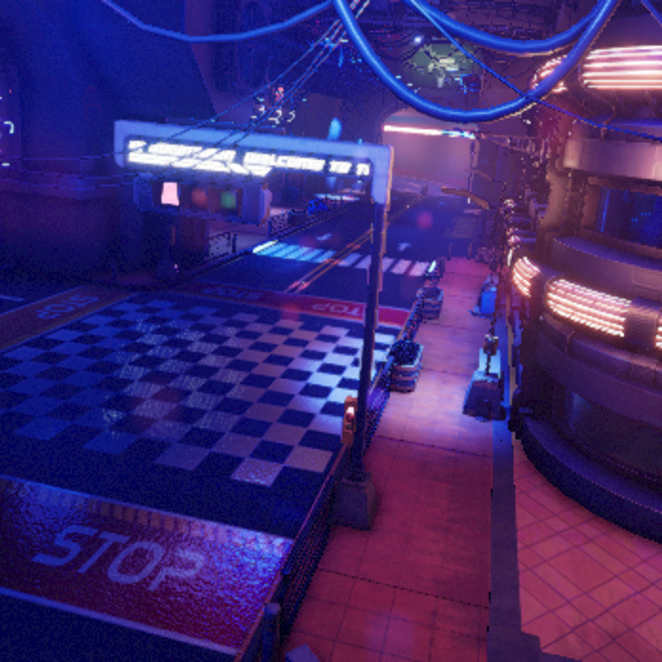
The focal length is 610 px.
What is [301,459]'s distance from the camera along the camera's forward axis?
584 inches

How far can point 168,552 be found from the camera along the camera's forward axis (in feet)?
38.2

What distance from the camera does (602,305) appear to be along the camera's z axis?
457 inches

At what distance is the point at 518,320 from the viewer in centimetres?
2363

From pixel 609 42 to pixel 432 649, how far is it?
11.4m

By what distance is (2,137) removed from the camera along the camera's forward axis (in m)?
26.9

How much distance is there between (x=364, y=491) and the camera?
12.1 meters

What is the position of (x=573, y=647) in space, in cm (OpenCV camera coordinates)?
(378, 480, 982)

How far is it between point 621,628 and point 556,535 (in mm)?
2297

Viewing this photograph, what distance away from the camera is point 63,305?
24.3m

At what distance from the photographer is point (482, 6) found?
21.6 metres

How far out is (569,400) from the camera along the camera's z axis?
47.9 feet

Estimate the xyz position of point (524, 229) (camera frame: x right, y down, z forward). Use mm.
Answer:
(6455, -3455, 19599)

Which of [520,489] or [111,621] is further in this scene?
[520,489]

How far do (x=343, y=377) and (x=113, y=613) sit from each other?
10379 millimetres

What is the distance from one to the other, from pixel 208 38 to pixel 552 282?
836 centimetres

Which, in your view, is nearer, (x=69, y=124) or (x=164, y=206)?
(x=164, y=206)

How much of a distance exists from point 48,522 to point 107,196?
18.8 metres

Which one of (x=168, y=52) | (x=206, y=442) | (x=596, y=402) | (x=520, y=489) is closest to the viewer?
(x=596, y=402)

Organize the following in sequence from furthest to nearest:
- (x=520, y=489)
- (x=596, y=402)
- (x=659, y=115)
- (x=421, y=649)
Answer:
(x=520, y=489) > (x=596, y=402) > (x=659, y=115) > (x=421, y=649)

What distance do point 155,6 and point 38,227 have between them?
1089cm

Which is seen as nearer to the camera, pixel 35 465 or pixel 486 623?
pixel 486 623

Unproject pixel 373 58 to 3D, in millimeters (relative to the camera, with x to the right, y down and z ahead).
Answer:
(601, -3790, 7986)
